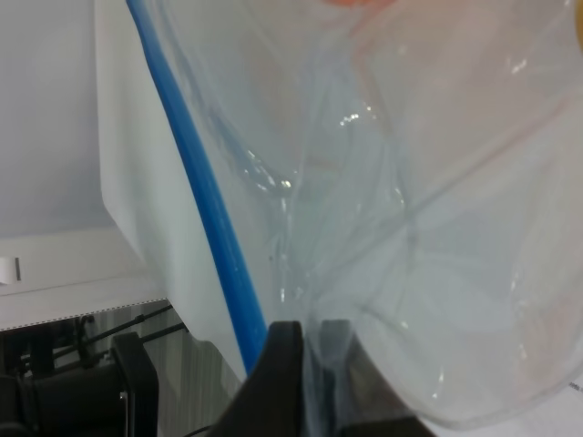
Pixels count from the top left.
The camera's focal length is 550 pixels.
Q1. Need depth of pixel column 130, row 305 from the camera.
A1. 163.7 centimetres

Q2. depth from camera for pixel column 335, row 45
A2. 32.9 centimetres

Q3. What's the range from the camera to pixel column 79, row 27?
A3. 81.1 centimetres

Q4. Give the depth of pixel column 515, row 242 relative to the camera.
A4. 24.3 centimetres

